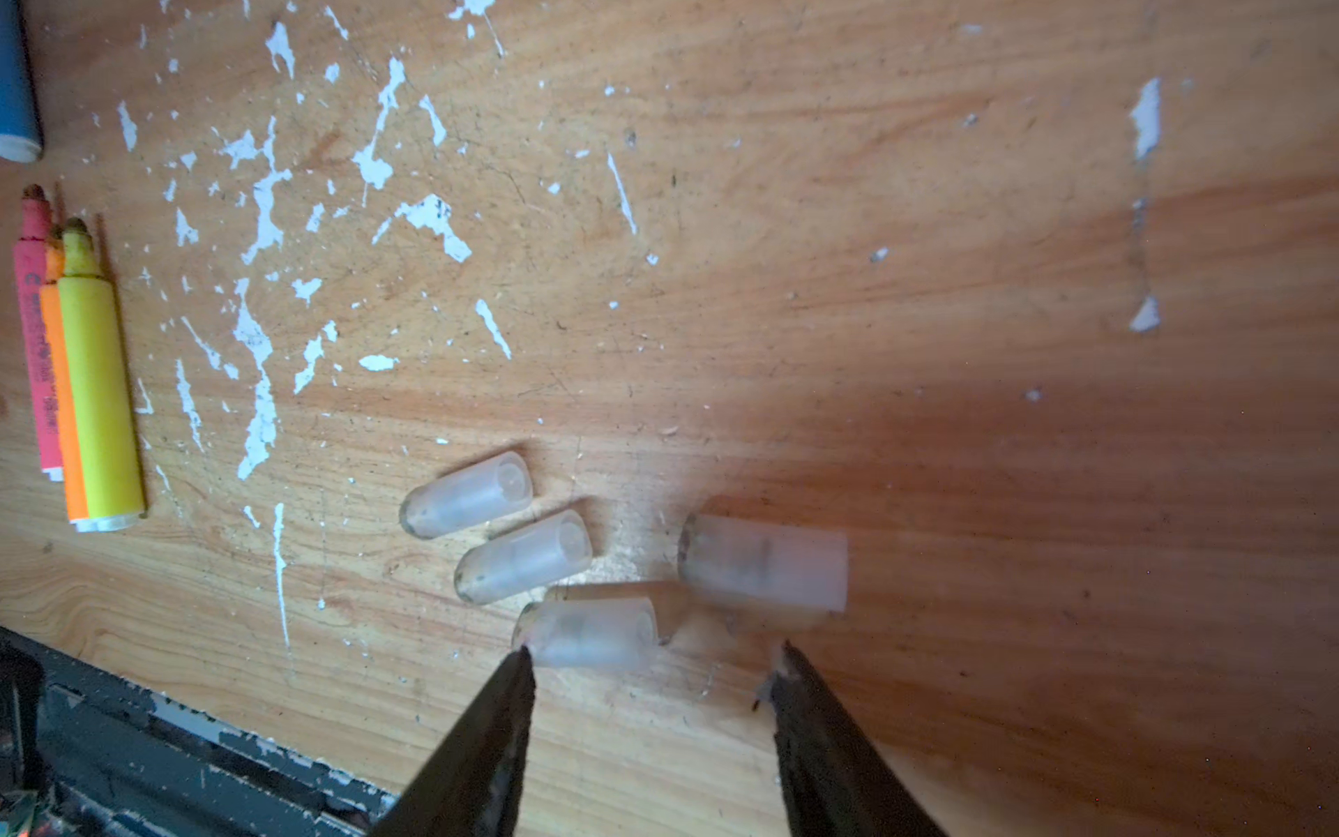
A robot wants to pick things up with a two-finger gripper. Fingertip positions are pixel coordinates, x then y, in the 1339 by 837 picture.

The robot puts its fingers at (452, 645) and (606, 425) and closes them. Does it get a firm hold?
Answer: Yes

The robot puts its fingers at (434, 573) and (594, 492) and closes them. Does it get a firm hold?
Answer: Yes

